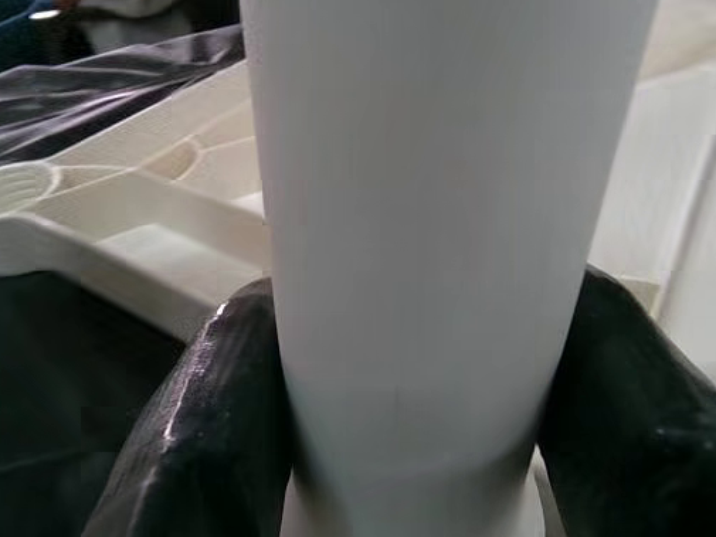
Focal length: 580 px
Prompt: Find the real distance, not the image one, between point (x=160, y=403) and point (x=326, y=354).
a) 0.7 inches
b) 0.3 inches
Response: a

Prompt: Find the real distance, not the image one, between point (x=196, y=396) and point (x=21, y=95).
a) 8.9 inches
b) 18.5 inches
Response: b

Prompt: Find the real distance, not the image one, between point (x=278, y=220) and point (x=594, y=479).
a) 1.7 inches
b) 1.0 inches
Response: a

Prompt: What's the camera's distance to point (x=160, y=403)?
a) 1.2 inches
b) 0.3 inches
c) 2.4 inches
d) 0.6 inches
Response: c

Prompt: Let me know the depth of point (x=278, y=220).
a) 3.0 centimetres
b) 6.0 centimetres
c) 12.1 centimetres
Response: b

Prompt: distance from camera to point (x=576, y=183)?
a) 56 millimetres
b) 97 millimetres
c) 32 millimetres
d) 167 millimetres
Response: a

